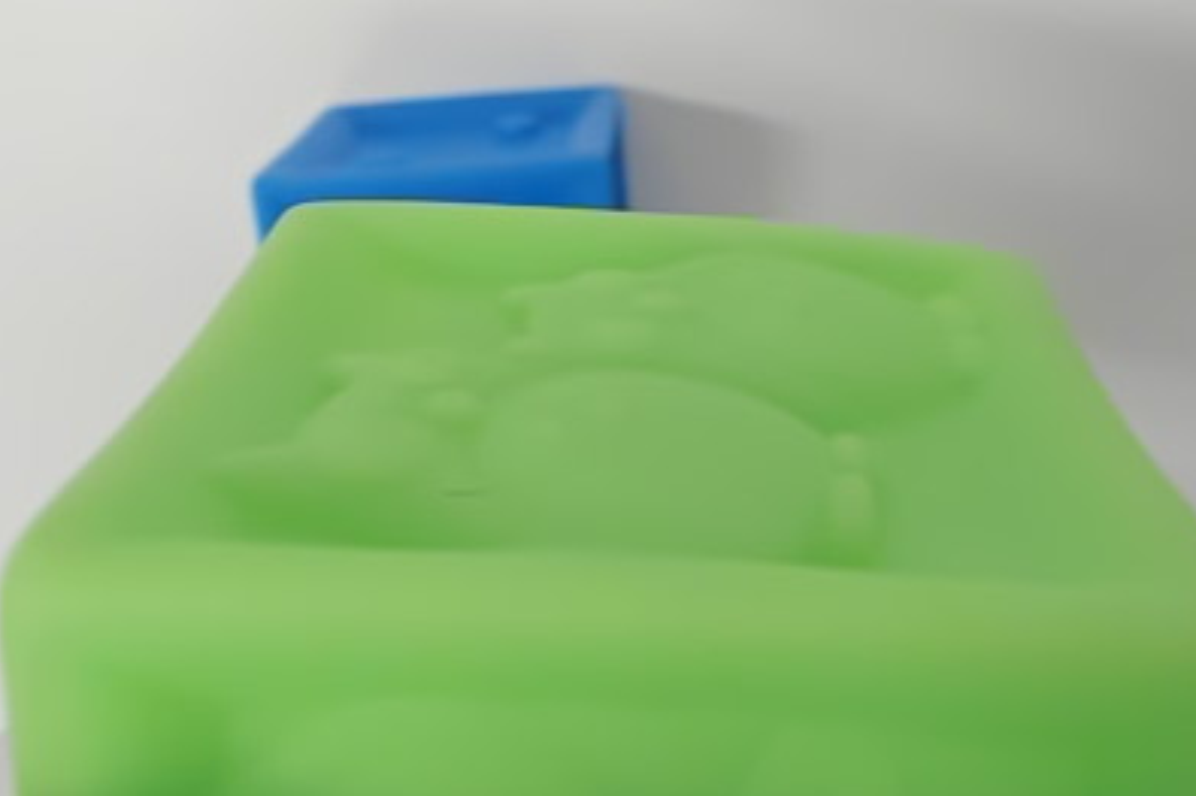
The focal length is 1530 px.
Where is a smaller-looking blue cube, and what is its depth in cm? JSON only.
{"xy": [519, 149], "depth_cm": 24.4}
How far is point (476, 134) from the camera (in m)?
0.262
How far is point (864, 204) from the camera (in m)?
0.283
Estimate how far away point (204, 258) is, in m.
0.288
